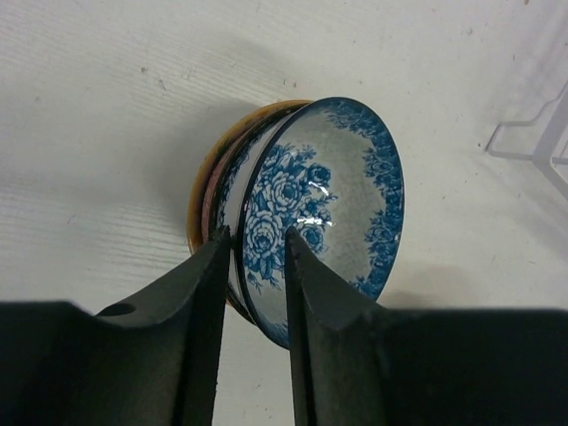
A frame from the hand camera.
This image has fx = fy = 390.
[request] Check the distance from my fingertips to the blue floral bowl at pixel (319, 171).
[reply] 8.2 centimeters
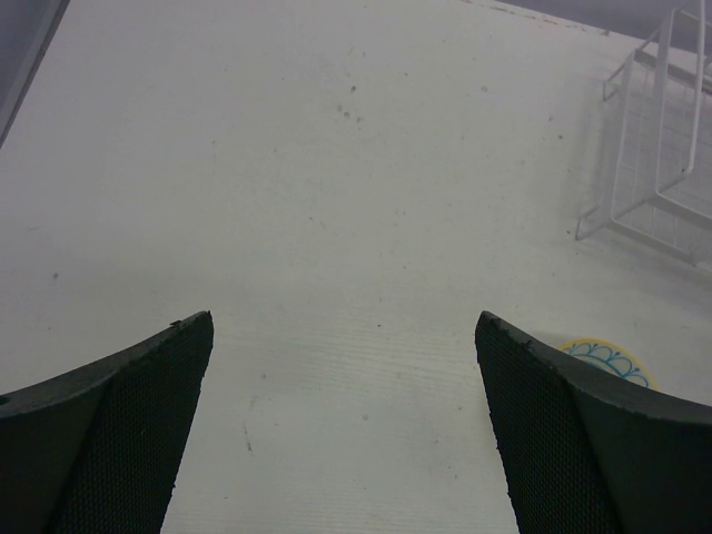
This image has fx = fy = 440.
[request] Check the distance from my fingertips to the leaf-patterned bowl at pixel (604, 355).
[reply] 32.6 centimeters
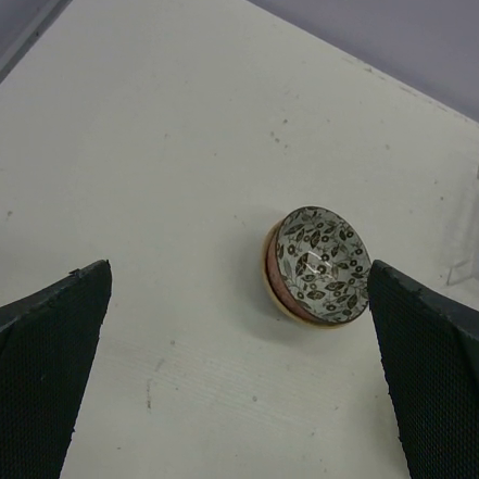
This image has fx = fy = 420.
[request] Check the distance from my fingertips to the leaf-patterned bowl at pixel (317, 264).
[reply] 31.9 centimeters
